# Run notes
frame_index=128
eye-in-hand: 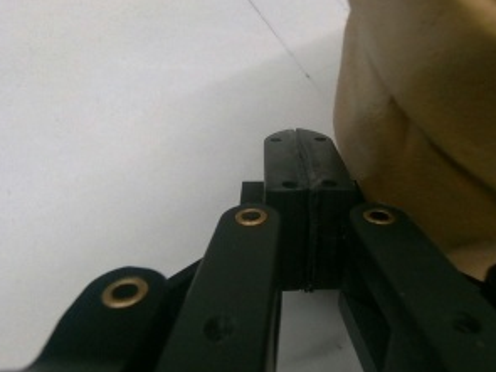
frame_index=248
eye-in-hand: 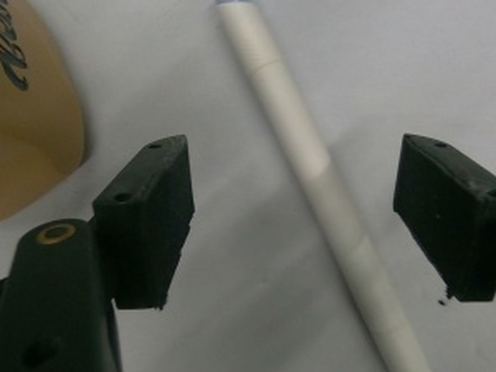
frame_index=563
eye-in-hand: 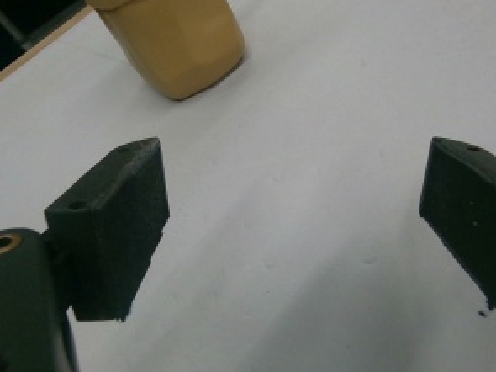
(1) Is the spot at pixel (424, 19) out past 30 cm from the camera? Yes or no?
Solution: No.
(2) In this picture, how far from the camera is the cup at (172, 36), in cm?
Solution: 19.5
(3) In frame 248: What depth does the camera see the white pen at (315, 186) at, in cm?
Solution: 12.4
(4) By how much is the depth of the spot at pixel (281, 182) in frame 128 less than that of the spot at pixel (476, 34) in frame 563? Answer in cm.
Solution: 8.1
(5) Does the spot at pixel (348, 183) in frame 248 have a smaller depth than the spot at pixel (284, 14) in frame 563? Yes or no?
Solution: Yes.
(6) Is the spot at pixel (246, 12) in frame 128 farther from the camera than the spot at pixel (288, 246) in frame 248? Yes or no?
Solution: Yes.
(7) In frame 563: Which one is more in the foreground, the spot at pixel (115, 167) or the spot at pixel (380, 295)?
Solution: spot at pixel (115, 167)
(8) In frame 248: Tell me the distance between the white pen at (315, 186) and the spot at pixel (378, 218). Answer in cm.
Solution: 2.5
